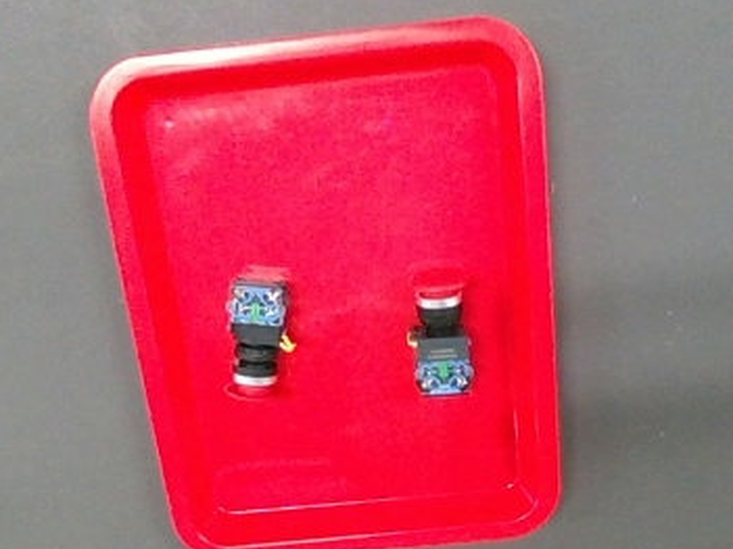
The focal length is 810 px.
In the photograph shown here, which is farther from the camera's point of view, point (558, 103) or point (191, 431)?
point (191, 431)

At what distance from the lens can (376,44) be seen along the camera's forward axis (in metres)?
0.49

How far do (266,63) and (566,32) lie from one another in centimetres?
18.0

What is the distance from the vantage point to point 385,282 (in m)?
0.53

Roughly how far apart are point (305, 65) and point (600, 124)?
0.18m

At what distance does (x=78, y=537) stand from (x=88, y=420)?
94 millimetres

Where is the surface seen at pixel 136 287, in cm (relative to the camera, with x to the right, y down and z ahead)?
(-14.4, 0.9, 51.2)

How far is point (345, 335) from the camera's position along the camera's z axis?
54.1 cm

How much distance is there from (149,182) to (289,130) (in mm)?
94

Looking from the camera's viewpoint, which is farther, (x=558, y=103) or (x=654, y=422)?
(x=654, y=422)

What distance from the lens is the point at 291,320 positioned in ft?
1.77

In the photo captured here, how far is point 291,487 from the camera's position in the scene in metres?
0.56

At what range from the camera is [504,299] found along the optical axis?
53.2 centimetres

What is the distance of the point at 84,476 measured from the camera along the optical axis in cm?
56.5

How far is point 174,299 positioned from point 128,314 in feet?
0.11

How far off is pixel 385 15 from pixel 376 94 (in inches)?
1.78

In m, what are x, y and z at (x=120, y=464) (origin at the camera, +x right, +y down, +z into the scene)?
(-0.174, 0.134, 0.562)

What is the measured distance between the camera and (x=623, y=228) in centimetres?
52.1

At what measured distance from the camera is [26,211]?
1.736 feet

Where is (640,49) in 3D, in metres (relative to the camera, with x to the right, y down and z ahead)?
(0.165, -0.135, 0.500)
